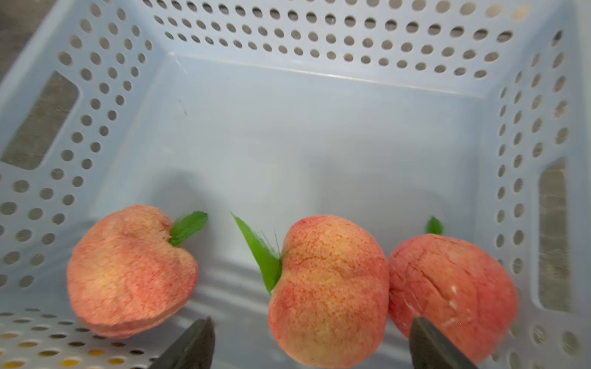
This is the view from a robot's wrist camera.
Report the depth value at point (x=246, y=328). Report lengths in cm.

approx. 17.9 cm

Distance from camera: which is greater, point (x=112, y=303) or point (x=98, y=115)?

point (x=98, y=115)

how far is it point (x=98, y=115) to point (x=549, y=29)
Report lengths in cm.

approx. 32.9 cm

Say which is nearer to the lens: point (x=549, y=29) or point (x=495, y=90).

point (x=549, y=29)

